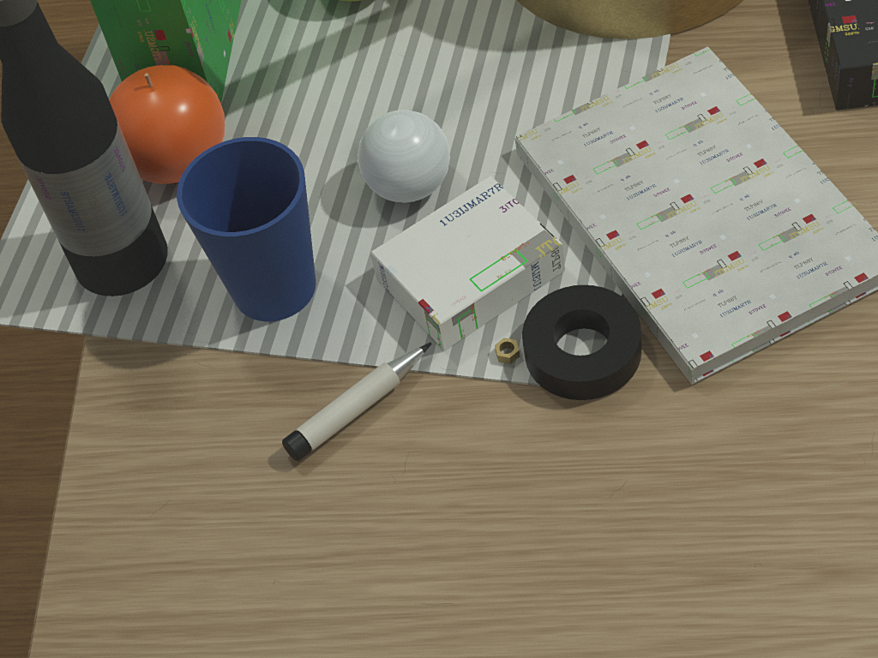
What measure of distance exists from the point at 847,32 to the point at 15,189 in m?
1.421

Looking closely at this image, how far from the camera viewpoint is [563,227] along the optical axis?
101.7cm

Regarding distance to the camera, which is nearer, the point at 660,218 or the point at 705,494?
the point at 705,494

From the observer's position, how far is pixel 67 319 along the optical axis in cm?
102.1

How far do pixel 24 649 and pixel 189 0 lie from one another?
985mm

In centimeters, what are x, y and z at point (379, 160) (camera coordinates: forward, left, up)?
(100.4, 3.6, 10.1)

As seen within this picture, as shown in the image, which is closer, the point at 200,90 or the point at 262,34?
the point at 200,90

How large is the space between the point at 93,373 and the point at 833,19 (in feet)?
1.656

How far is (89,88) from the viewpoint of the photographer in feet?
3.016

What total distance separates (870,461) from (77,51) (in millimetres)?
1684

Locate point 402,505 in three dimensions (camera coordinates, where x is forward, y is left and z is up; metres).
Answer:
(0.919, 0.020, -0.097)

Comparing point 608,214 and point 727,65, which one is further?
point 727,65

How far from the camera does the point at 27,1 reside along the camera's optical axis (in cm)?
86.1

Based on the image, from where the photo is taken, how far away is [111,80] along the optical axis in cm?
113.8

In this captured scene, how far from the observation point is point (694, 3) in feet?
3.558

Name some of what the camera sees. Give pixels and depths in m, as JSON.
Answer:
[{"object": "book", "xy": [704, 212], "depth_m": 0.990}, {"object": "box", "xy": [468, 261], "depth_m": 0.976}]

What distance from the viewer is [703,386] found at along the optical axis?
0.940 metres

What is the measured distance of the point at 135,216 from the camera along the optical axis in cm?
98.9
